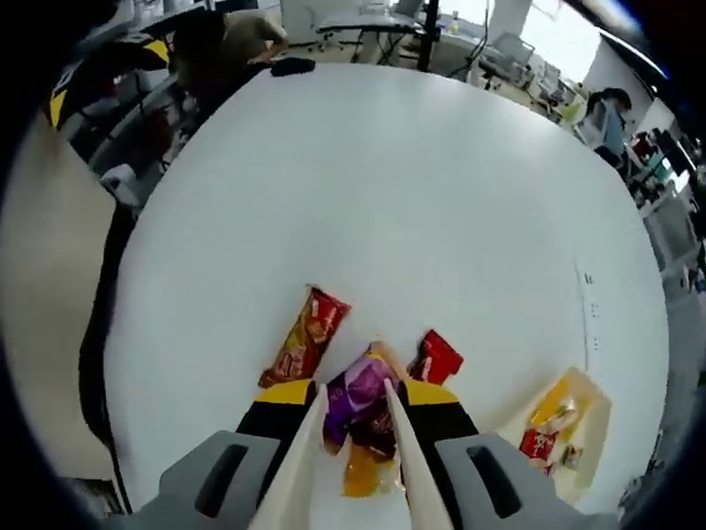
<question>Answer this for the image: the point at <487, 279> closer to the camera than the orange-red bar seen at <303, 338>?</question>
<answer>no</answer>
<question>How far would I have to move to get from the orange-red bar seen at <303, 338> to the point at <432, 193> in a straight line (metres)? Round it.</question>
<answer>0.18 m</answer>
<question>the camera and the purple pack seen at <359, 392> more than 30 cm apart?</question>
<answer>no</answer>
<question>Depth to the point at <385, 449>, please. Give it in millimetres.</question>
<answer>119 mm</answer>
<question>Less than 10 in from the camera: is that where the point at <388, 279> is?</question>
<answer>yes</answer>
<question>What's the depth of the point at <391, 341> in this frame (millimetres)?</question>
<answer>163 mm</answer>
